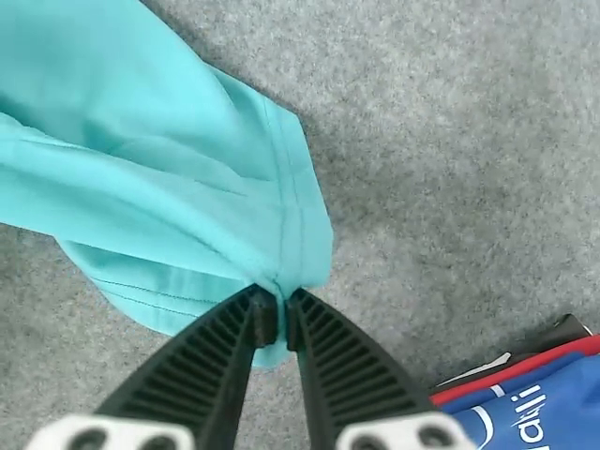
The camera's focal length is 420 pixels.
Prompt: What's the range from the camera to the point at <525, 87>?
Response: 276 mm

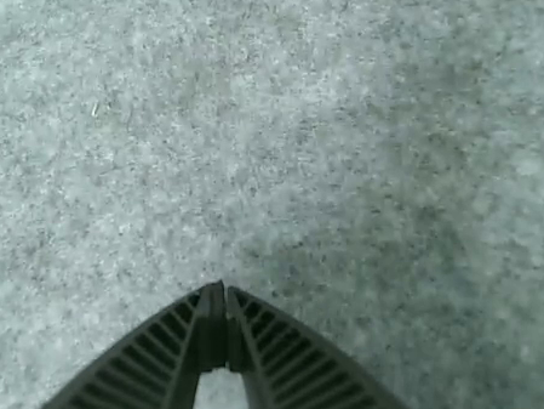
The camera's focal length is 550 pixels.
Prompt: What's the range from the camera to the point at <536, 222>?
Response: 166 mm

